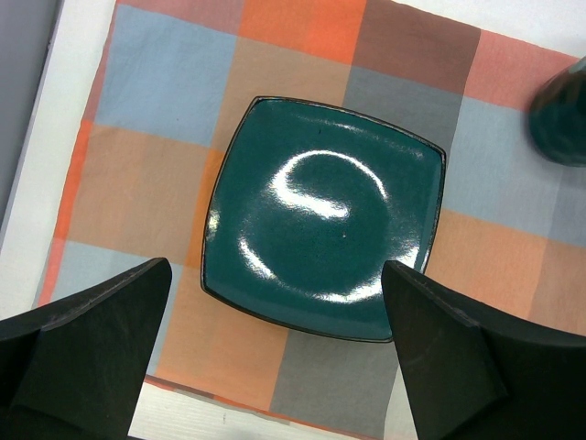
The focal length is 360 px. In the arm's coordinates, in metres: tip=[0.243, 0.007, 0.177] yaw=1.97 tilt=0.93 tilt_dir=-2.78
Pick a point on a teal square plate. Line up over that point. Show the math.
Teal square plate: at (328, 192)
Going straight down, the gripper lands at: (275, 255)
Offset right in the picture ≈ 0.043 m
Offset up in the picture ≈ 0.051 m
Picture right, in the arm's axes = (cos(yaw), sin(yaw)) = (cos(1.97), sin(1.97)) = (-0.389, 0.921)
Picture up, in the arm's axes = (-sin(yaw), cos(yaw)) = (-0.921, -0.389)
Move = offset right × picture right + offset up × picture up = 0.043 × (-0.389, 0.921) + 0.051 × (-0.921, -0.389) = (-0.064, 0.020) m
Target = tip + move = (0.243, 0.007) + (-0.064, 0.020) = (0.179, 0.027) m
Length of the move = √((-0.064)² + 0.020²) = 0.067 m
Lined up before the move (within 0.02 m)? 0.067 ≥ 0.02, so no
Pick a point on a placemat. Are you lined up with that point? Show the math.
Placemat: at (186, 63)
Going straight down, the gripper lands at: (275, 255)
Offset right in the picture ≈ -0.078 m
Offset up in the picture ≈ 0.165 m
Picture right, in the arm's axes = (cos(yaw), sin(yaw)) = (cos(1.97), sin(1.97)) = (-0.389, 0.921)
Picture up, in the arm's axes = (-sin(yaw), cos(yaw)) = (-0.921, -0.389)
Move = offset right × picture right + offset up × picture up = -0.078 × (-0.389, 0.921) + 0.165 × (-0.921, -0.389) = (-0.122, -0.136) m
Target = tip + move = (0.243, 0.007) + (-0.122, -0.136) = (0.121, -0.129) m
Length of the move = √((-0.122)² + (-0.136)²) = 0.183 m
Lined up (within 0.02 m)? 0.183 ≥ 0.02, so no
